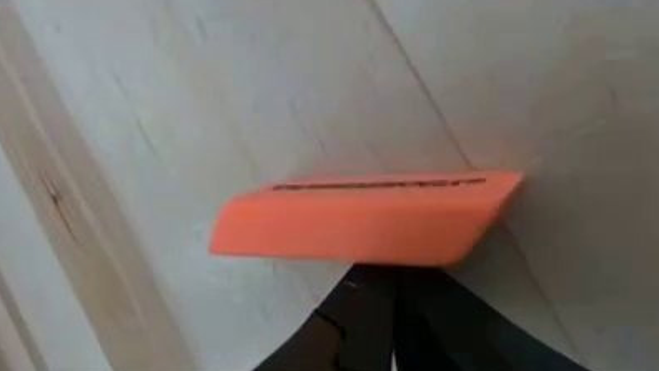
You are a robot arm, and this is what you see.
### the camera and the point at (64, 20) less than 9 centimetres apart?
No.

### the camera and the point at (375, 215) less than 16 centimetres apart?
Yes.

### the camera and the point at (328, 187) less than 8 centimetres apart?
No.

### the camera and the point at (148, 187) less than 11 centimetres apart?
No.

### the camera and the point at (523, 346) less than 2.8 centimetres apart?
No.

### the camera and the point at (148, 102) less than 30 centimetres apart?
Yes.

